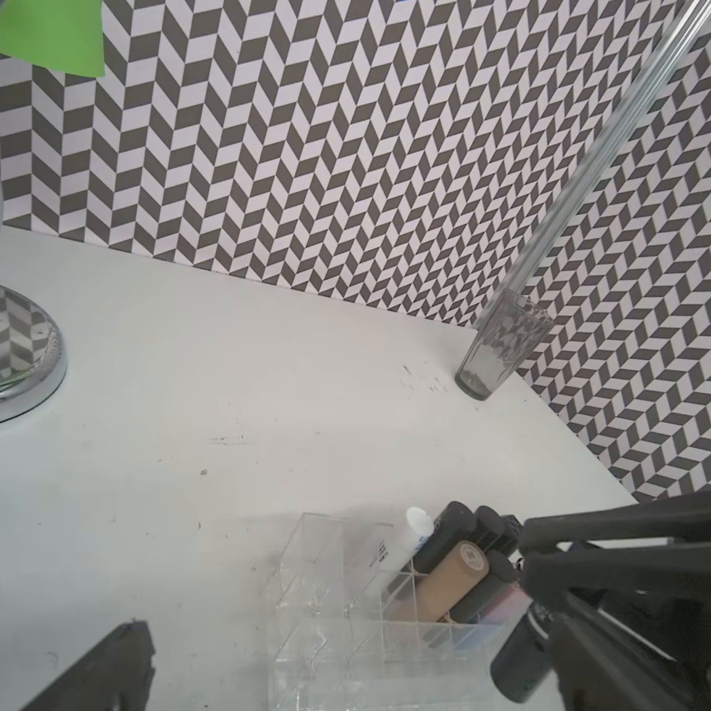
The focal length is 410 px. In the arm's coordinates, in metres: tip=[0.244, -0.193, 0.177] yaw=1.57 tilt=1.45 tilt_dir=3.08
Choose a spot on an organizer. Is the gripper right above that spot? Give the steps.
Organizer: at (368, 676)
Going straight down, the gripper lands: below the picture
Offset right in the picture ≈ 0.100 m
Offset up in the picture ≈ 0.073 m
Picture right, in the arm's axes = (cos(yaw), sin(yaw)) = (cos(1.57), sin(1.57)) = (0.001, 1.000)
Picture up, in the arm's axes = (-sin(yaw), cos(yaw)) = (-1.000, 0.001)
Move = offset right * picture right + offset up * picture up = 0.100 * (0.001, 1.000) + 0.073 * (-1.000, 0.001) = (-0.073, 0.100) m
Target = tip + move = (0.244, -0.193) + (-0.073, 0.100) = (0.171, -0.093) m
Length of the move = sqrt((-0.073)^2 + 0.100^2) = 0.124 m
Lined up (within 0.02 m)? 0.124 >= 0.02, so no
